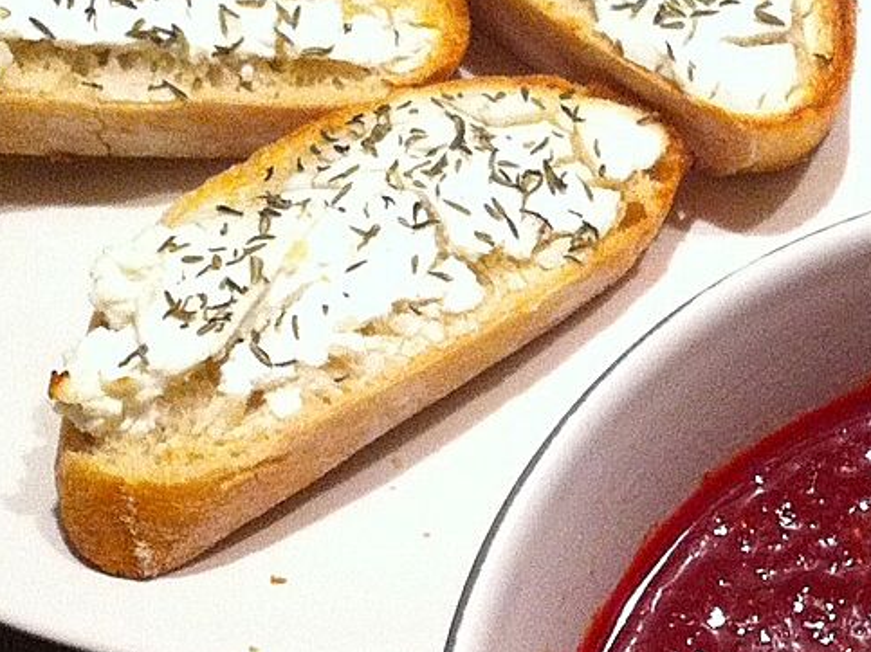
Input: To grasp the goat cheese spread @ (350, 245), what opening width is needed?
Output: 3.4 centimetres.
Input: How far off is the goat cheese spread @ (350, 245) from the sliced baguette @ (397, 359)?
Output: 2.0 centimetres.
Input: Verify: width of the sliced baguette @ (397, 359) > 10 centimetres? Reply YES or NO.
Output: NO.
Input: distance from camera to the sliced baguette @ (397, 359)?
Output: 38.7 centimetres.
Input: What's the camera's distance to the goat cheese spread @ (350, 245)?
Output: 38.9 centimetres.
